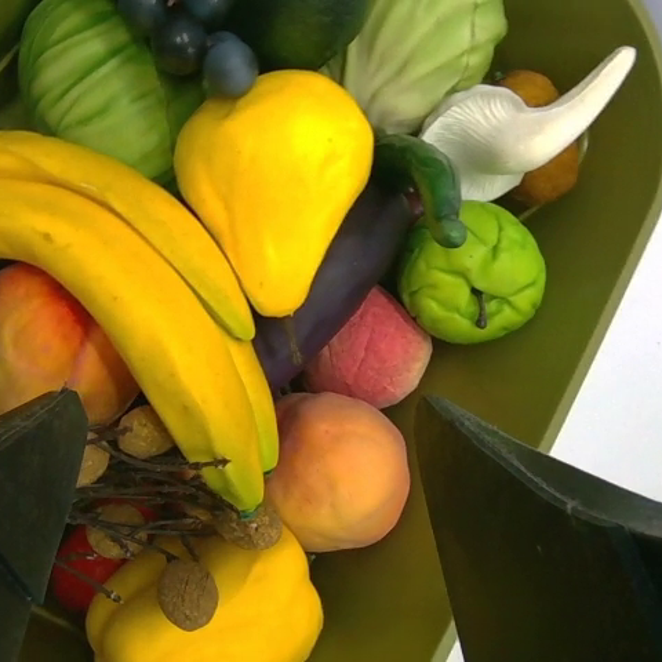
Give the along-axis distance from the fingertip plane to the yellow banana at column 3, row 219. Reply in plain English. The approach-axis offset between the TCP and the yellow banana at column 3, row 219 is 2.6 in.
Along the direction of approach, how far does the yellow pear-shaped squash at column 272, row 159 lie ahead of the tips? Reply in plain English. The approach depth from the fingertips to the yellow pear-shaped squash at column 272, row 159 is about 3.7 in.
Distance from the end of the fingers to the white mushroom, please. Reply in plain English. The white mushroom is located 7.4 in from the end effector's fingertips.
Determine the left-right offset of the yellow pear-shaped squash at column 272, row 159 from the fingertips. Reply in plain English. The side offset from the fingertips to the yellow pear-shaped squash at column 272, row 159 works out to 0.2 in to the right.
So if I just push forward from here, do I pass within 2 in of the yellow banana at column 3, row 219? no
